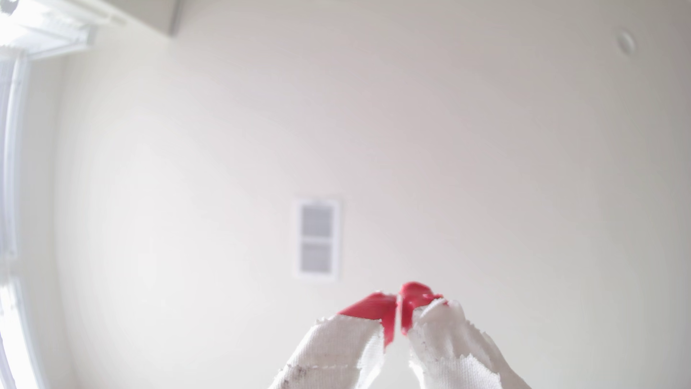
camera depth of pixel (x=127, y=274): 147 cm
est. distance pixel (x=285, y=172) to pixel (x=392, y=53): 50 cm
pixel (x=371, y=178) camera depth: 135 cm
